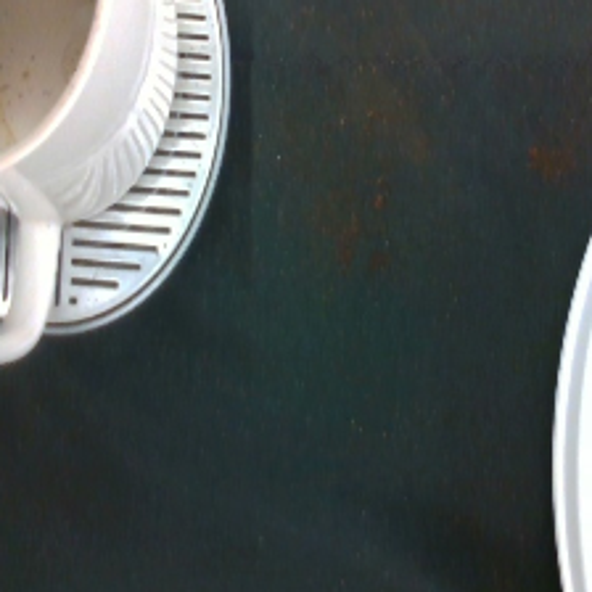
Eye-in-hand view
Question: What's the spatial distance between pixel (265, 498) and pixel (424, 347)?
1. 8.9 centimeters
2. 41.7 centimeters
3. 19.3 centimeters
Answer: 1

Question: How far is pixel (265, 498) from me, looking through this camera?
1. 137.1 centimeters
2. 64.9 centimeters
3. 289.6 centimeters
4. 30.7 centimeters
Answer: 4

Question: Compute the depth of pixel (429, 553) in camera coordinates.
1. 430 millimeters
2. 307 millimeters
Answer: 2

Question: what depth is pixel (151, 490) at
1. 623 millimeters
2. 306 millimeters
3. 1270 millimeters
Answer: 2

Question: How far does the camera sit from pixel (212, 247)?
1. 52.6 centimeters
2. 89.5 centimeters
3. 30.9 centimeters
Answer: 3

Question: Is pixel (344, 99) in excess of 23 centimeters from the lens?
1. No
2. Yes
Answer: 2

